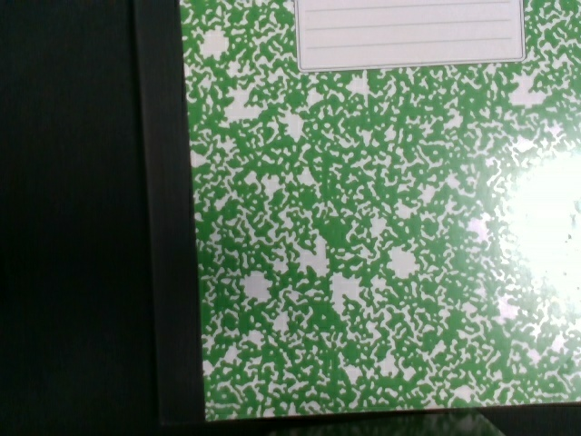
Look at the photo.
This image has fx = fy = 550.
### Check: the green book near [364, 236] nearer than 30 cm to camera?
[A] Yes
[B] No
[A]

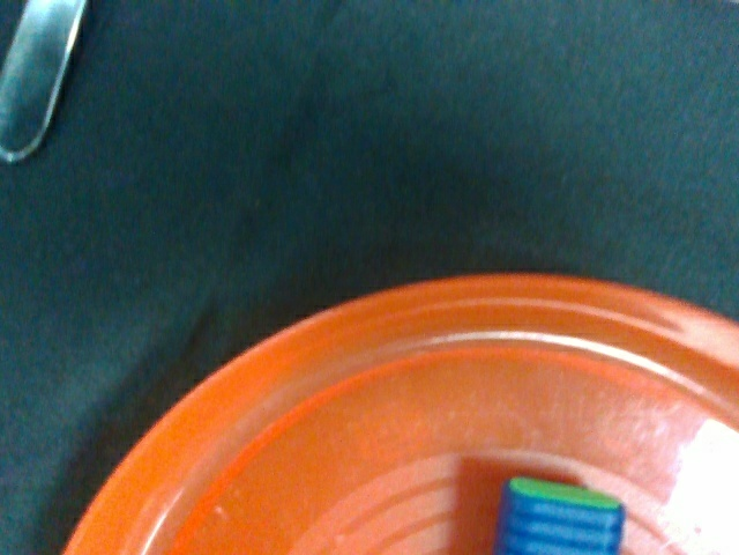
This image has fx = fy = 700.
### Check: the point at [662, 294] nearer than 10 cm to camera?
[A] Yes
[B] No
[B]

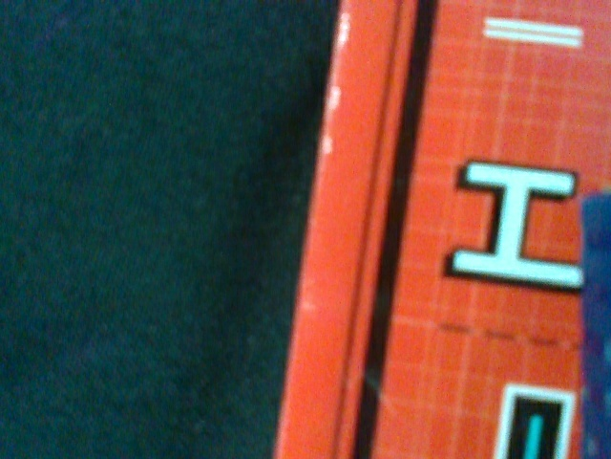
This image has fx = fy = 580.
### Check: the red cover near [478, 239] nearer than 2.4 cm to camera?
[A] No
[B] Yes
[A]

